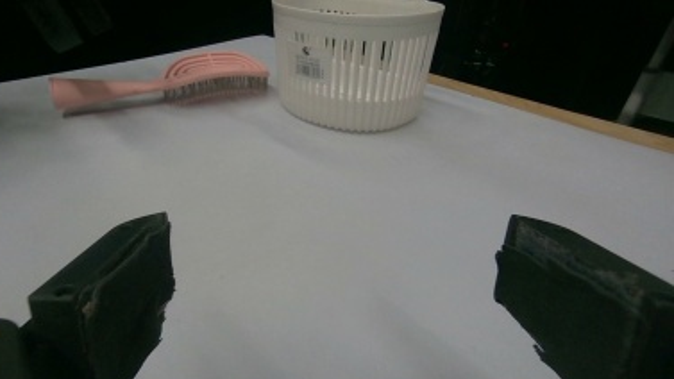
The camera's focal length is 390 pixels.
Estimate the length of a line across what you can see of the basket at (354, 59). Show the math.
True size ≈ 14.2 cm
Edge pixels: (276, 65), (429, 65)
Size in pixels = 429 - 276 = 153 px
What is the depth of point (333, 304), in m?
0.202
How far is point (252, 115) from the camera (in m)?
0.396
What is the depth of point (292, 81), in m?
0.367
